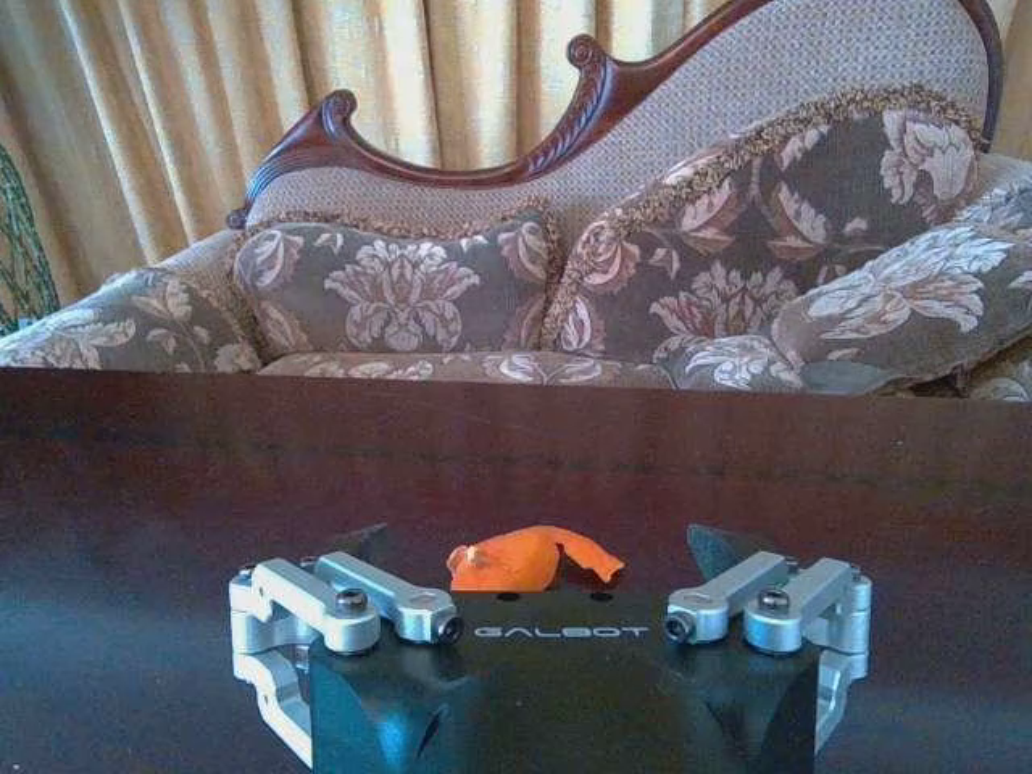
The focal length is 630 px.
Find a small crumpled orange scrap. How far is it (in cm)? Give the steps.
Pixel: (531, 558)
Opposite edges: (447, 559), (618, 559)
Apparent span = 618 - 447 = 171 px
Physical span ~ 6.2 cm
Distance = focal length * physical span / apparent span = 630 * 6.2 / 171 = 22.8 cm
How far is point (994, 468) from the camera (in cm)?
26.5
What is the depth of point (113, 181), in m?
2.178
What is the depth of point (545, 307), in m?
1.315
